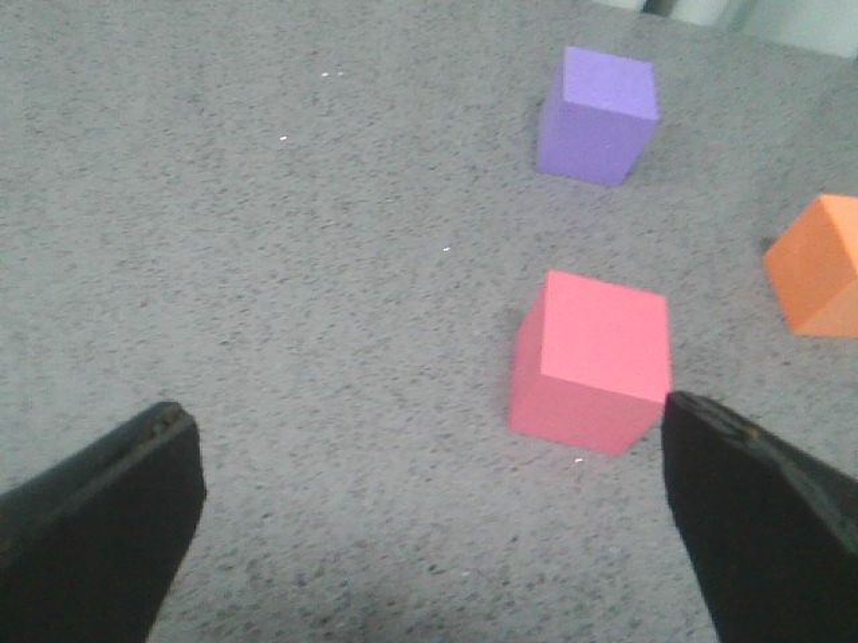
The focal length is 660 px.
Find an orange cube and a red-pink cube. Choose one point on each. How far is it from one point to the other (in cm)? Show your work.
Orange cube: pixel (811, 264), depth ≈ 38.9 cm
Red-pink cube: pixel (591, 369), depth ≈ 29.1 cm
Gap in the image plane ≈ 16.1 cm
Depth gap = 38.9 - 29.1 = 9.8 cm
Distance = sqrt(gap in the image plane^2 + depth gap^2) = sqrt(16.1^2 + 9.8^2) = 18.8 cm
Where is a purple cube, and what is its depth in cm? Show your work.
Position in the image: (599, 110)
Edge pixels: (586, 179), (613, 55)
Span in the image = sqrt((613 - 586)^2 + (179 - 55)^2) = 127 px
True span ≈ 8.2 cm
Depth = focal length * true span / span in the image = 660 * 8.2 / 127 = 42.6 cm
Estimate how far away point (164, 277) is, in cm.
35.3
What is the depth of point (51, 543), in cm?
6.6
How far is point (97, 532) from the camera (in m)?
0.073
